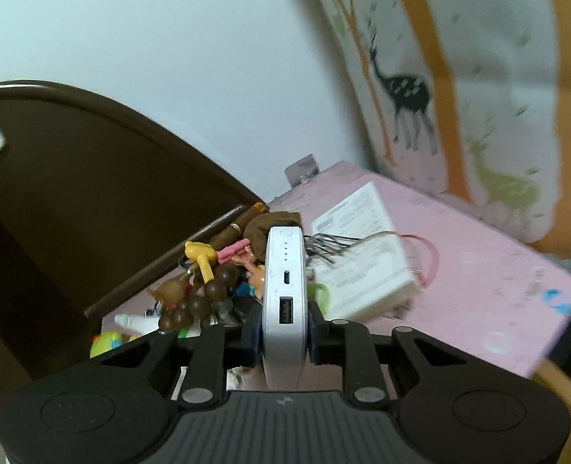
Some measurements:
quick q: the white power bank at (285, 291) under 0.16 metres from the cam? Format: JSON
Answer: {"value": true}
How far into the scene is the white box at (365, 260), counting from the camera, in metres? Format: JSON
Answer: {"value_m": 0.228}
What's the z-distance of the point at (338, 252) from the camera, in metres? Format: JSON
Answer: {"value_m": 0.258}
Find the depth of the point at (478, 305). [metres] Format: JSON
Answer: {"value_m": 0.189}
